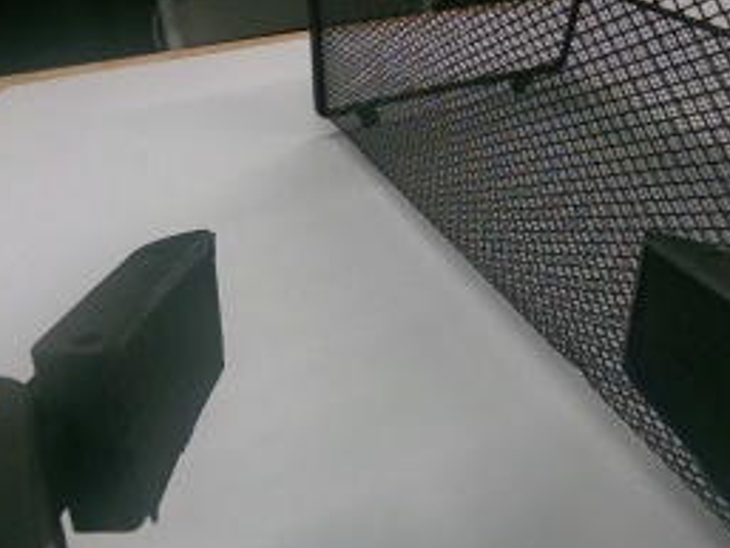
Give me the depth of pixel (x=404, y=475). Use inches. No need to be exact. Answer in JSON.
=> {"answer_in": 7}
When you look at this photo, can you tell me which of the two, pixel (x=112, y=350) or pixel (x=640, y=452), is positioned farther away from the camera that took it? Answer in JSON.
=> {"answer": "pixel (x=640, y=452)"}
For this image, determine the depth of pixel (x=376, y=330). Use inches. No need to be exact. Answer in JSON.
=> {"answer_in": 9}
